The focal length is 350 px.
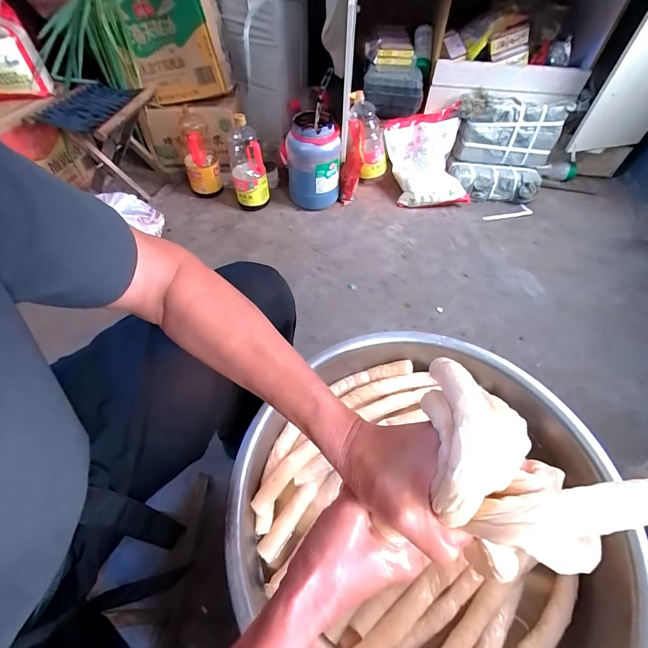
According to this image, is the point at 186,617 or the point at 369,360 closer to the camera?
the point at 369,360

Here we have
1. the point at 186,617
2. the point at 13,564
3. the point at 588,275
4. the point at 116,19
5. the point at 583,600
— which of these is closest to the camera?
the point at 13,564

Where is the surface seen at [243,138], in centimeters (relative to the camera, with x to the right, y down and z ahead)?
(-23.5, -54.0, 101.6)

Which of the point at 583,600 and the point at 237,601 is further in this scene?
the point at 583,600

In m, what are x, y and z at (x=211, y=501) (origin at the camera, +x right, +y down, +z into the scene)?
(-0.231, 0.364, 0.717)

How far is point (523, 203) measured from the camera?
3.958ft

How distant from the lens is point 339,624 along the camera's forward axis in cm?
36.5

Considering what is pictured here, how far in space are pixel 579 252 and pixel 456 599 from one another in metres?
1.155

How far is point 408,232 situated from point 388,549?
3.387ft

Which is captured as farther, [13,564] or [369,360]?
[369,360]

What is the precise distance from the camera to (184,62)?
3.279ft

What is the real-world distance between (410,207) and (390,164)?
7.03 inches

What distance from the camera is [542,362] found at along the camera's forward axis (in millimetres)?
899

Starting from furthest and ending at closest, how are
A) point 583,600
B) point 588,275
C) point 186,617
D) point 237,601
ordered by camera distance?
point 588,275
point 186,617
point 583,600
point 237,601

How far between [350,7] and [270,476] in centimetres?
101.7

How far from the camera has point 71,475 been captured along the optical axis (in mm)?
262

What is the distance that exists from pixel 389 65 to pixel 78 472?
129.8cm

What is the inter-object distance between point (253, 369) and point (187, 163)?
105.6 centimetres

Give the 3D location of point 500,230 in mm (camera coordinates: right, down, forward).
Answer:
(582, -308, 1148)

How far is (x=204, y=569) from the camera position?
643mm

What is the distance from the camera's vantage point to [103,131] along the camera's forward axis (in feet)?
2.970

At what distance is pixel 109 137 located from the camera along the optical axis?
937 millimetres

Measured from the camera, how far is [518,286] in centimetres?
103.8
